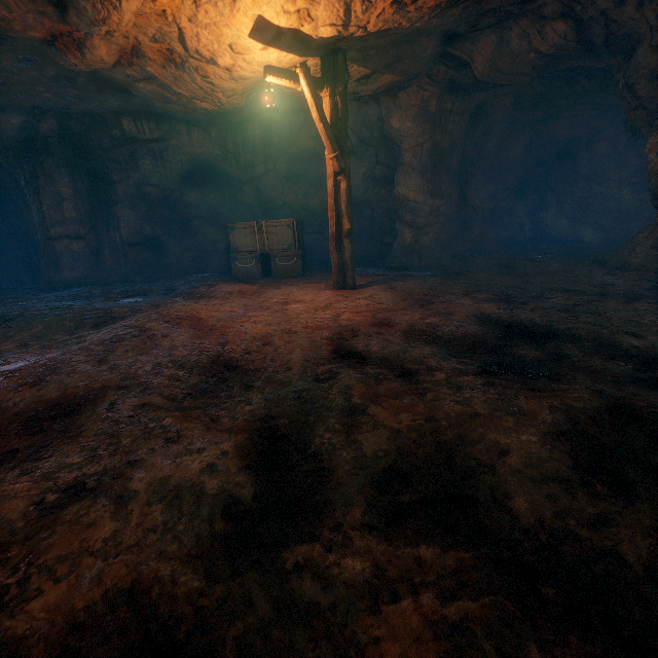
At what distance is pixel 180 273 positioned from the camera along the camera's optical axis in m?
12.3

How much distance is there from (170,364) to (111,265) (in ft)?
32.6

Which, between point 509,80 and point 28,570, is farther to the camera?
point 509,80

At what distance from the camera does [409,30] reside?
6.28 meters

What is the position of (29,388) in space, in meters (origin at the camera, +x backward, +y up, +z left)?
(-3.34, -0.60, 3.04)

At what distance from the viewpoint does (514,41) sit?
7.02m

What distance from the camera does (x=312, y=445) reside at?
232cm

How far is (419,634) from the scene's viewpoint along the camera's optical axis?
4.00ft

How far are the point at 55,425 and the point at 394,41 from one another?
8.56 metres

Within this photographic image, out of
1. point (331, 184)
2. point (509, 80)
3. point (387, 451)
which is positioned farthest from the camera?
point (509, 80)

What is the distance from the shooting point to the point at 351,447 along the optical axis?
2.21 meters

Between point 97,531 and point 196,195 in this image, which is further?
point 196,195

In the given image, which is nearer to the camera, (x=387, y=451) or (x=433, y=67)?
(x=387, y=451)

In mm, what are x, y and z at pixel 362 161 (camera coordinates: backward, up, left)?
(-11695, 5939, -1188)

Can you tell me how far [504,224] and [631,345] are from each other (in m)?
13.4

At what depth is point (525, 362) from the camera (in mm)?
3484

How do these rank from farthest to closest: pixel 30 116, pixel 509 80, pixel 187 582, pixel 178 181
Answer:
1. pixel 178 181
2. pixel 30 116
3. pixel 509 80
4. pixel 187 582

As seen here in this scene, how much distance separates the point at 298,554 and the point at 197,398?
6.25 feet

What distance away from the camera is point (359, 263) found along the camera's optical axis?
12.3 meters

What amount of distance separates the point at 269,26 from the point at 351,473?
22.9ft

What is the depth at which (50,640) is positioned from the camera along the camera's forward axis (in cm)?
126

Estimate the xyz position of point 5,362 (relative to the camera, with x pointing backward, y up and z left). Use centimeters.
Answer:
(-427, -43, 419)

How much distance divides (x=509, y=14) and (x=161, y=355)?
29.5 feet
